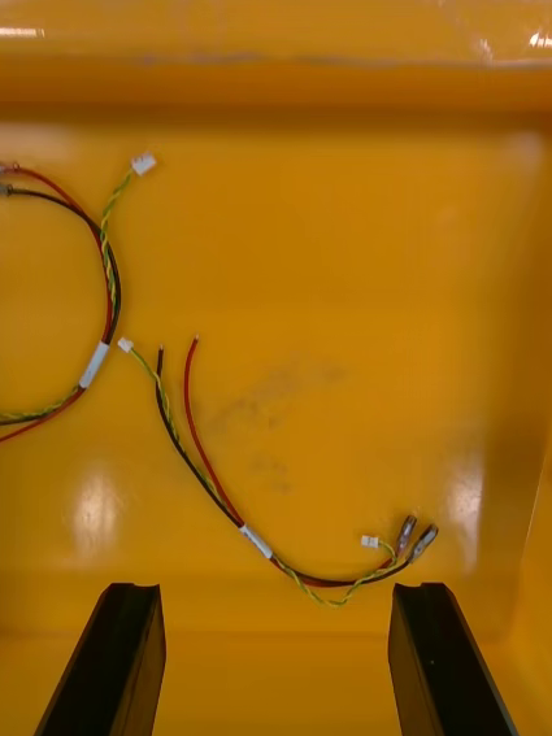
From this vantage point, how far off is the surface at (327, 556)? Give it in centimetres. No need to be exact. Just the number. 27
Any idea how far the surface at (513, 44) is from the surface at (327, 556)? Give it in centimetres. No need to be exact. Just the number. 23
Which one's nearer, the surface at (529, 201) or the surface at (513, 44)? surface at (513, 44)
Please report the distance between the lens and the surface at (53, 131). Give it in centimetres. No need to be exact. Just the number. 19
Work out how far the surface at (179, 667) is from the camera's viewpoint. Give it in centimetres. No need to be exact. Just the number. 27
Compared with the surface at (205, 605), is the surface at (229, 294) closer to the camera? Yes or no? Yes
